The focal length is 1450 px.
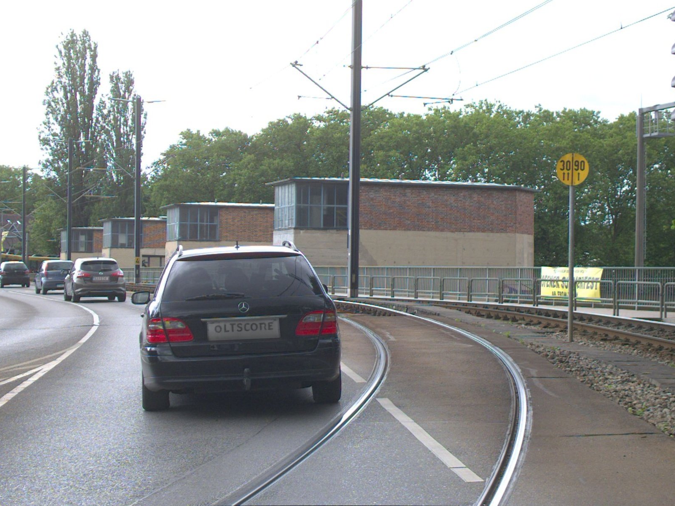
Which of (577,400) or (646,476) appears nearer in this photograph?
(646,476)

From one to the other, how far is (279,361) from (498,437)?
1.80m

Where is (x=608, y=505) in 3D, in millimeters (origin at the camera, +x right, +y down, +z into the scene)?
(1563, 1452, 8377)

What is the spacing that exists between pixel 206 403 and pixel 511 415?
304 cm

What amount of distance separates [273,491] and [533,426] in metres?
3.66

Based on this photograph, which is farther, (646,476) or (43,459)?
(43,459)

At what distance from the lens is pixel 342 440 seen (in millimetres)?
11433

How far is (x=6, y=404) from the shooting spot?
15.6m

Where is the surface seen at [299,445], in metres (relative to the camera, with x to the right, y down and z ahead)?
(-0.29, 1.48, 11.15)

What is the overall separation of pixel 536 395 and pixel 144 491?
20.7 feet

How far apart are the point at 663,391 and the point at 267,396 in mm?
6326

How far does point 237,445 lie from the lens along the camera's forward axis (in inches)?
442

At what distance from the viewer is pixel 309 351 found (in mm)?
11175

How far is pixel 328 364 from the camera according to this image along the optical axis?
36.9ft

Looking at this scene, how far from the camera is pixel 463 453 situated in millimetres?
10729

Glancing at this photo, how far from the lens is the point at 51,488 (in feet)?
31.0

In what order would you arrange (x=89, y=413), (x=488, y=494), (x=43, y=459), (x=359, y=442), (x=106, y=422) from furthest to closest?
(x=89, y=413) → (x=106, y=422) → (x=359, y=442) → (x=43, y=459) → (x=488, y=494)

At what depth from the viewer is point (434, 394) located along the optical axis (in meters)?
14.8

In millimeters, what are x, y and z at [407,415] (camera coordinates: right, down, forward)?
(632, 1453, 13020)

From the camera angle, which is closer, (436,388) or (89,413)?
(89,413)

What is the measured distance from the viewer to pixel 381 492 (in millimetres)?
8986

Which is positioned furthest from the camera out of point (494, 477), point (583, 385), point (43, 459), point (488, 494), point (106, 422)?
point (583, 385)

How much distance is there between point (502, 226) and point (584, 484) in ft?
215
